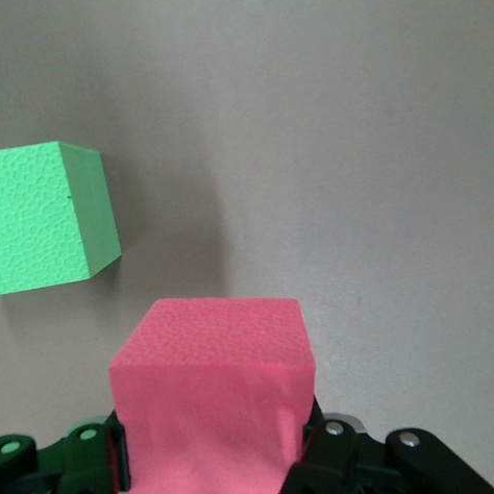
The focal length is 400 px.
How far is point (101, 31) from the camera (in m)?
0.220
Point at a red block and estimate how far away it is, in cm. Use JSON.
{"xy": [213, 385], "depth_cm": 11.7}
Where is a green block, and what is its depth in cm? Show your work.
Position in the image: (18, 218)
Endpoints: (7, 149), (32, 289)
Size in the image = √((32 − 7)² + (289 − 149)²) = 142 px
True size ≈ 6.0 cm
Distance = focal length × true size / size in the image = 400 × 6.0 / 142 = 16.9 cm
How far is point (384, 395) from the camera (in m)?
0.268
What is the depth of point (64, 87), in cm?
22.3
